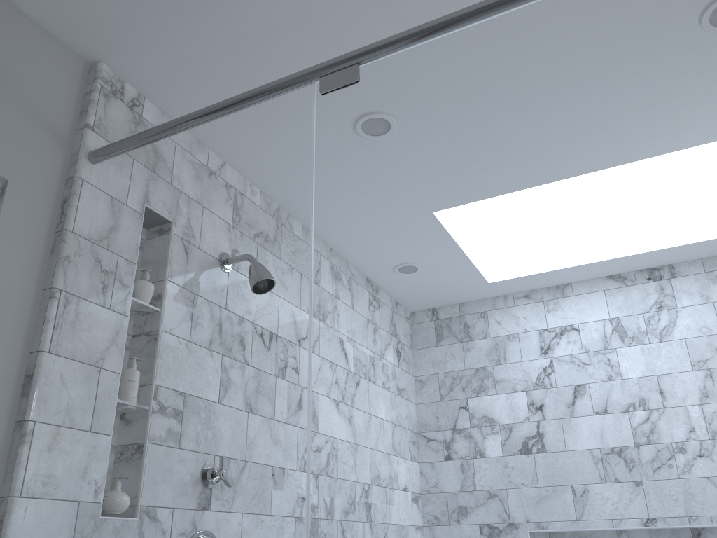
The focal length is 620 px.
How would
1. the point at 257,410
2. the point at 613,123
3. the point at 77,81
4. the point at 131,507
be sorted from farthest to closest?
1. the point at 613,123
2. the point at 257,410
3. the point at 131,507
4. the point at 77,81

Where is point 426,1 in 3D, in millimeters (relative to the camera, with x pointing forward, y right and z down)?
(1657, 182, -713)

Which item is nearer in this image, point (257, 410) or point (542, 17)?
point (257, 410)

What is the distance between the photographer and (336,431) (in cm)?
498

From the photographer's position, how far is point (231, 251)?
5509 mm

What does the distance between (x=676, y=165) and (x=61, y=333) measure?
433 cm

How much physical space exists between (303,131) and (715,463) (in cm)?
432

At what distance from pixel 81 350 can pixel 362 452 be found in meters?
2.32

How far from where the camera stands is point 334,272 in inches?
233

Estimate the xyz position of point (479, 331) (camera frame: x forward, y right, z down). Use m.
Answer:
(5.99, 1.17, 0.60)

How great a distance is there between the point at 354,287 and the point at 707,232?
3169mm

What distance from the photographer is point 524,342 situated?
5756mm

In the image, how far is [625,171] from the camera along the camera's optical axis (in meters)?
2.47

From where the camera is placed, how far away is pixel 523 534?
4738 millimetres

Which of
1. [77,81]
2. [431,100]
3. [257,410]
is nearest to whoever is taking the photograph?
[77,81]

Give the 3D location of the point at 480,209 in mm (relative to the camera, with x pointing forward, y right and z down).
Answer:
(2656, 523, -256)

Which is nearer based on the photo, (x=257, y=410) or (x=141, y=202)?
(x=257, y=410)

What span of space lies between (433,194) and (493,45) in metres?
1.37

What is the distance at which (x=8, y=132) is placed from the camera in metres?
1.55

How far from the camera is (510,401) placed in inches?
216

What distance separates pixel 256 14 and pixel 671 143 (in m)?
4.42

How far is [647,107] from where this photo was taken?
5.04m

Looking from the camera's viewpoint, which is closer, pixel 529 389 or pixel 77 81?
pixel 77 81
